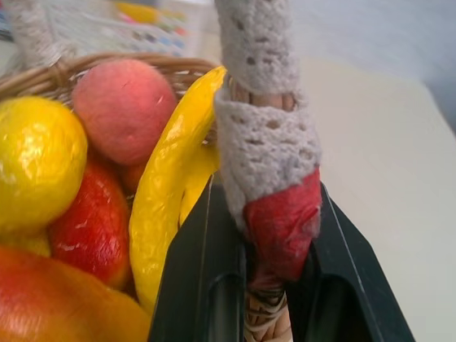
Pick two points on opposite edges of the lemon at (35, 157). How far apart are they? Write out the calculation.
Actual span ≈ 6.8 cm
Opposite edges: (35, 97), (35, 232)
Apparent span = 232 - 97 = 135 px
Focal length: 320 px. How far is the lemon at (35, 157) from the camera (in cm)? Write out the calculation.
Distance from the camera = focal length × actual span / apparent span = 320 × 6.8 / 135 = 16.1 cm
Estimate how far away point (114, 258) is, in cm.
16.9
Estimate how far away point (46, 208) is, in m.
0.152
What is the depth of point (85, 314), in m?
0.117
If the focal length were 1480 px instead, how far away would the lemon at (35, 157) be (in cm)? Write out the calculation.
Distance from the camera = focal length × actual span / apparent span = 1480 × 6.8 / 135 = 74.5 cm
